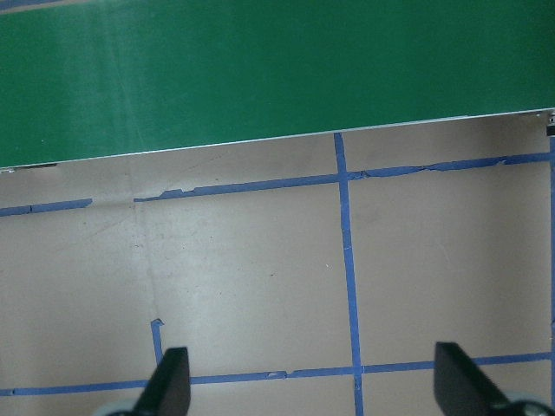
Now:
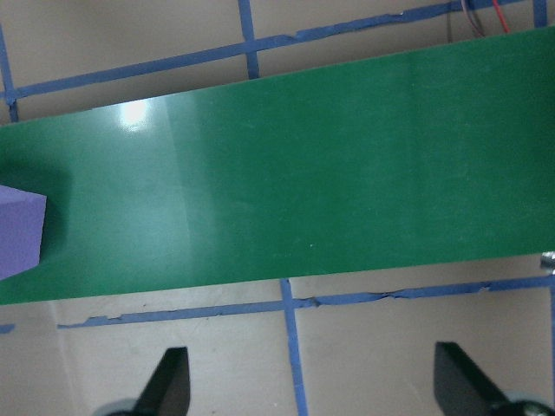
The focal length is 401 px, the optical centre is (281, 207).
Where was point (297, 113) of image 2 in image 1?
out of view
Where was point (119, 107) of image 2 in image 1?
out of view
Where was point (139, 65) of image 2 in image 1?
out of view
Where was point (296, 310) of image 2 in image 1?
[349, 182]
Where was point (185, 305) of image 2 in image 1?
[253, 178]
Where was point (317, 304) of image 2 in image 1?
[367, 176]
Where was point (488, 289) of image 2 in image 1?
[504, 163]
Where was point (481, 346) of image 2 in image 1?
[497, 210]
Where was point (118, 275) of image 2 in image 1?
[219, 125]
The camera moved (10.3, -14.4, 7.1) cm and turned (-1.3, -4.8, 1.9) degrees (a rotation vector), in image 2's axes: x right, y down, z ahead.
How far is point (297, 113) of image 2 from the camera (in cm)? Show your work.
In image 1: out of view, so can't triangulate
Estimated depth ≈ 29.0 cm
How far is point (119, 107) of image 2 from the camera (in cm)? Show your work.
In image 1: out of view, so can't triangulate
Estimated depth ≈ 30.5 cm
